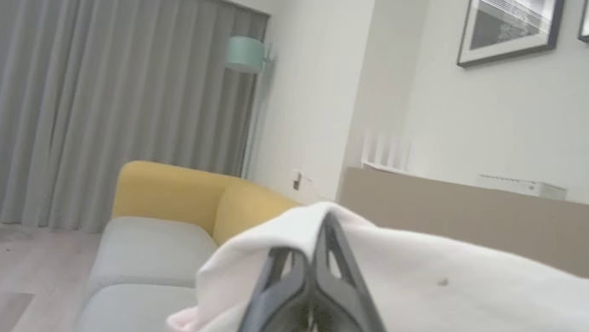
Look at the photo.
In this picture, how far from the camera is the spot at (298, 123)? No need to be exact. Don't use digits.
Two hundred forty-nine centimetres
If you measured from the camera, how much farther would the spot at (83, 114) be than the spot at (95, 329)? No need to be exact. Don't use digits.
Two hundred twenty-three centimetres
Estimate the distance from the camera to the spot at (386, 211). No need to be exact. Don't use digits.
One hundred fifty centimetres
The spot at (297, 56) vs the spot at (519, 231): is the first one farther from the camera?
Yes
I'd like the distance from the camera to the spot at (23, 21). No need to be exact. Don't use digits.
Three hundred ten centimetres
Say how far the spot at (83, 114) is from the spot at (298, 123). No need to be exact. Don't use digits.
One hundred eighty-two centimetres
